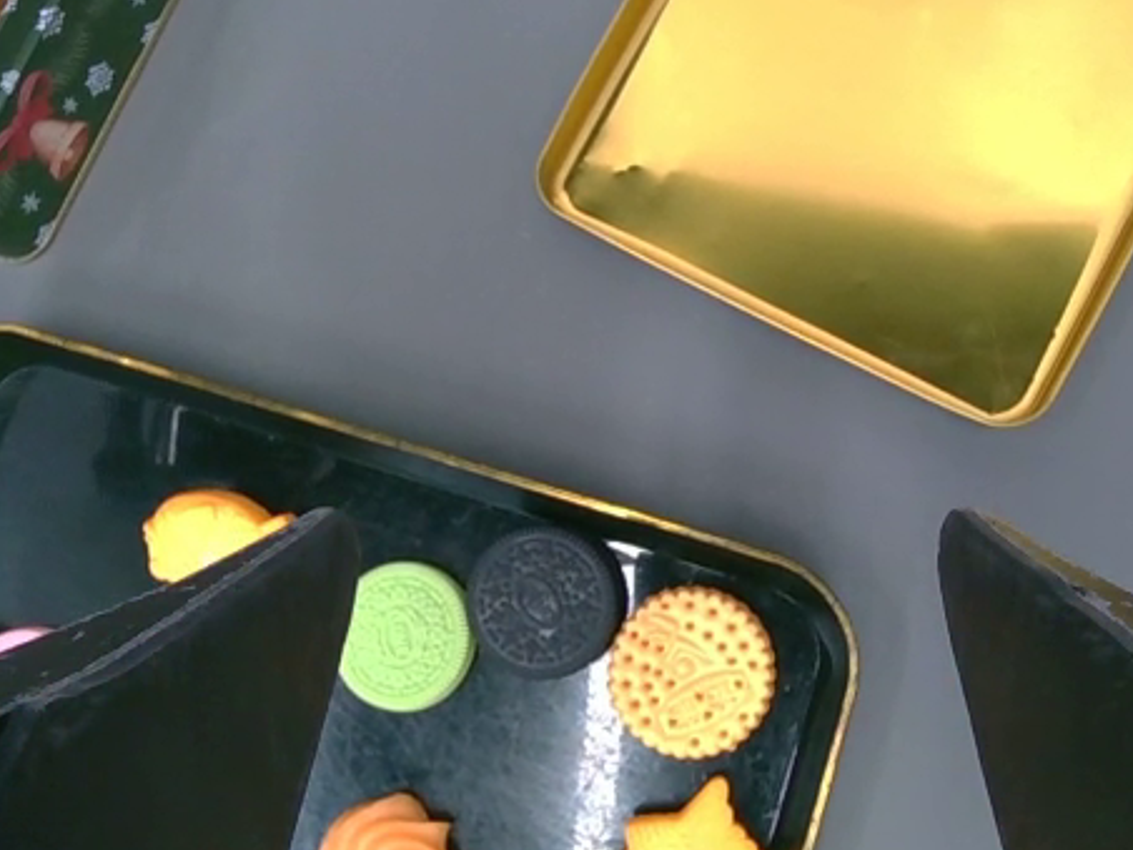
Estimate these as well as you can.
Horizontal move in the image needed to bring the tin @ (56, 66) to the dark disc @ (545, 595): right.
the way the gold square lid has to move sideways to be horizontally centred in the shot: left.
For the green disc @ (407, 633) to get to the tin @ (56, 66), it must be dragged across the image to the left.
